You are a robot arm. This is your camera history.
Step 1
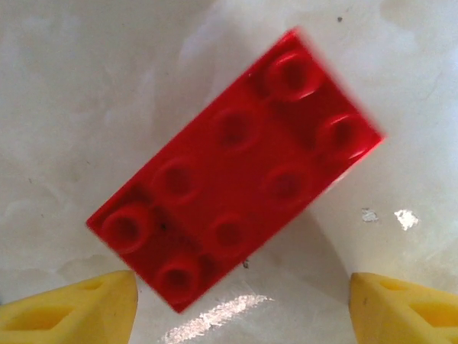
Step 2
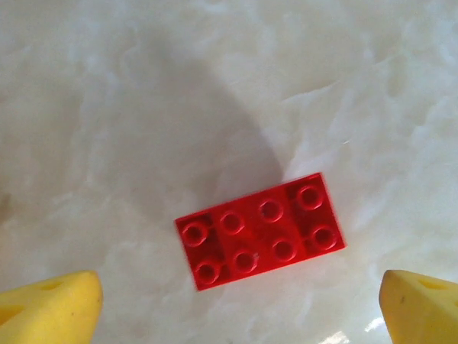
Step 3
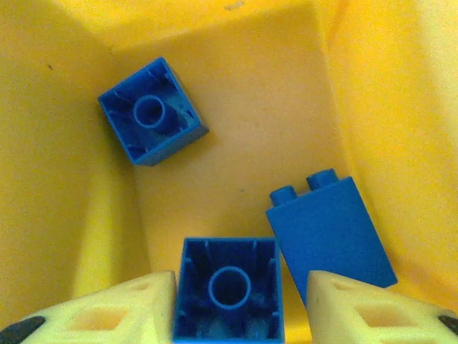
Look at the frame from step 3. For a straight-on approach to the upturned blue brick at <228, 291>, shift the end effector 0.4 cm to the left and 0.5 cm down.
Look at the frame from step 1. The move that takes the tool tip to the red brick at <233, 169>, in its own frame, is 0.2 cm to the left, 4.4 cm up and 0.9 cm back.
